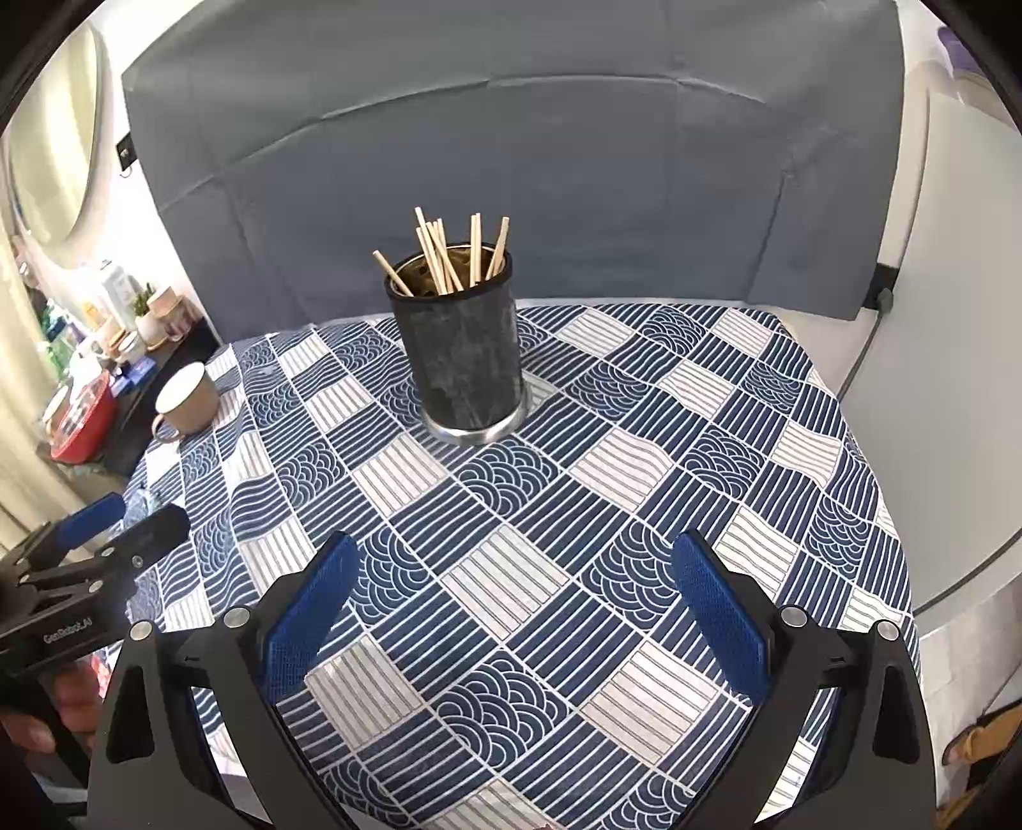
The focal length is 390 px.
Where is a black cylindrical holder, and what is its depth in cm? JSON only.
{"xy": [459, 338], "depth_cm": 30.0}
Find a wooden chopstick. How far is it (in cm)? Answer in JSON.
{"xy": [502, 237], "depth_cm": 30.2}
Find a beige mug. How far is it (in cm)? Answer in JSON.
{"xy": [190, 399], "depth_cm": 40.7}
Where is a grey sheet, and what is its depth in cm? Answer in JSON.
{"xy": [658, 148], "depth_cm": 35.1}
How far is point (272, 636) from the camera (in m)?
0.06
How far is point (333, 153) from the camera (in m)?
0.37
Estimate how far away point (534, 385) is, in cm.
43.4
